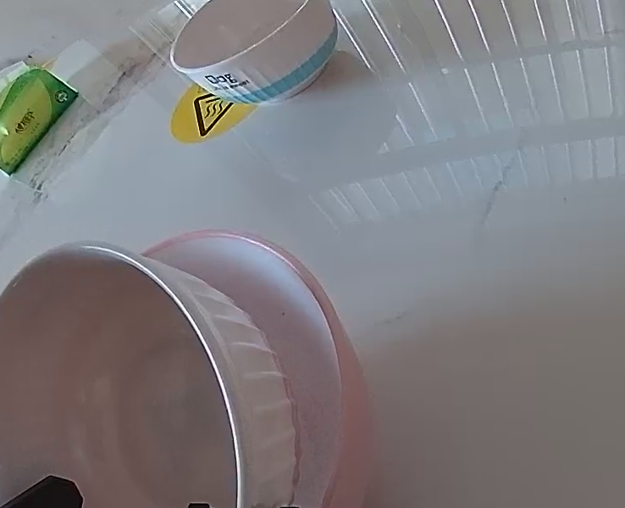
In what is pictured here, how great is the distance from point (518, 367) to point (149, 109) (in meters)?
0.388

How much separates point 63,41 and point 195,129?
1237mm

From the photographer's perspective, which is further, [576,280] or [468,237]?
[468,237]

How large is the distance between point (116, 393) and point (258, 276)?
2.56 inches

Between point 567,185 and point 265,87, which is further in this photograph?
point 265,87

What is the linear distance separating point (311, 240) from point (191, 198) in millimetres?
111

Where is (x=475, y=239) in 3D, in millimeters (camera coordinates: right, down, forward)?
(75, -9, 233)

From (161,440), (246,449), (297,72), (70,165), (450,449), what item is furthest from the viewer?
(70,165)

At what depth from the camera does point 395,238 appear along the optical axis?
0.829 feet

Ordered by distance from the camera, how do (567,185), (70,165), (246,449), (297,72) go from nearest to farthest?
(246,449) → (567,185) → (297,72) → (70,165)

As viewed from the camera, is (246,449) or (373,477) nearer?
(246,449)

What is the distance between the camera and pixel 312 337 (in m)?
0.154

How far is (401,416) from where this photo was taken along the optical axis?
205 millimetres

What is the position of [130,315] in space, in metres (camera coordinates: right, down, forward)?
(-0.059, 0.019, 0.163)

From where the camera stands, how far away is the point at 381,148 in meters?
0.289

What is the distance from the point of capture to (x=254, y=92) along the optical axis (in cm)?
32.5

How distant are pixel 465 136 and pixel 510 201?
5.0cm

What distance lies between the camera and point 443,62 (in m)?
0.306

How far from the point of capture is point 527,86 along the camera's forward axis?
26.7 cm

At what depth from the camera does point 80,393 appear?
0.165 m

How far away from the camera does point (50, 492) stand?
13.8 cm

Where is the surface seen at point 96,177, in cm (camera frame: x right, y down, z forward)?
(-18.9, -7.6, 44.0)

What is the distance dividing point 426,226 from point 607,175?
0.310ft
